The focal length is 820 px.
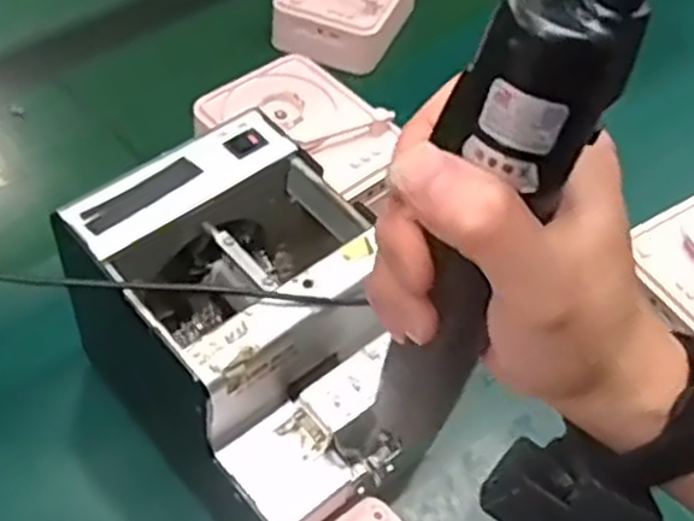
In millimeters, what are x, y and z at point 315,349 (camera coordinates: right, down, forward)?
(-18, 49, 441)

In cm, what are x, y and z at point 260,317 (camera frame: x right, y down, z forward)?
(-3.9, 2.6, 36.6)

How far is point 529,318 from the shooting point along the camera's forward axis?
0.243 metres

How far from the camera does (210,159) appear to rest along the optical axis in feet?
1.368

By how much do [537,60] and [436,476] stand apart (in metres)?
0.334

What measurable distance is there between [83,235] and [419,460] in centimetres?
24.7

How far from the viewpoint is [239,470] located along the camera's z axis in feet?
1.278

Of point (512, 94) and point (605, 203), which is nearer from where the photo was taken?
point (512, 94)

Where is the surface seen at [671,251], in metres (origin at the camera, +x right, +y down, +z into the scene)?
(0.214, -0.005, 0.554)

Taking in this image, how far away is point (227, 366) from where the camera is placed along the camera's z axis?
1.150ft

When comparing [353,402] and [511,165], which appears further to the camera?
[353,402]

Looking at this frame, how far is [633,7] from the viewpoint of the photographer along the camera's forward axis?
20.6 centimetres

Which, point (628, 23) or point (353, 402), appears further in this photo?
point (353, 402)

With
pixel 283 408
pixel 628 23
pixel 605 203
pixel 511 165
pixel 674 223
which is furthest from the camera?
pixel 674 223

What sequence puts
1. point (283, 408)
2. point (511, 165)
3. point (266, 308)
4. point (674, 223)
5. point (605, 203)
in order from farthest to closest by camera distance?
point (674, 223) → point (283, 408) → point (266, 308) → point (605, 203) → point (511, 165)

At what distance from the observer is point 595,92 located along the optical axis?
217 millimetres

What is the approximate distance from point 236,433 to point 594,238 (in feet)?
0.702

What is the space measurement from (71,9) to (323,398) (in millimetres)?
654

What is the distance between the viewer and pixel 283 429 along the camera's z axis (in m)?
0.404

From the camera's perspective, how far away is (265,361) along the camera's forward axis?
1.195ft

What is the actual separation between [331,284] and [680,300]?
0.271m

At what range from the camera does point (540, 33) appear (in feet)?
0.682

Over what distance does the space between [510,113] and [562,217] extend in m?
0.046
